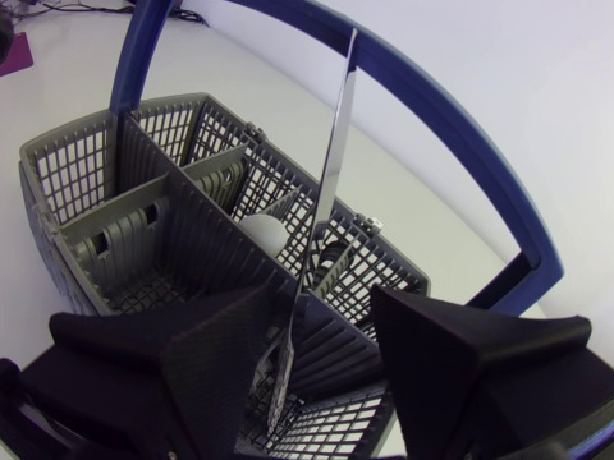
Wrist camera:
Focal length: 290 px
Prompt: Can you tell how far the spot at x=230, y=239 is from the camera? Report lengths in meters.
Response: 0.140 meters

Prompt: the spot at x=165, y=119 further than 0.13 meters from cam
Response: Yes

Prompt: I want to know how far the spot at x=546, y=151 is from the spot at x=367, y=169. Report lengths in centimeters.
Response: 40.5 centimeters

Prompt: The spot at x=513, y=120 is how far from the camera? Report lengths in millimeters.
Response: 460 millimeters

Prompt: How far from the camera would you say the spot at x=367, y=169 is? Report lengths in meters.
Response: 0.520 meters

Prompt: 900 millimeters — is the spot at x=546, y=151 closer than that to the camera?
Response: Yes

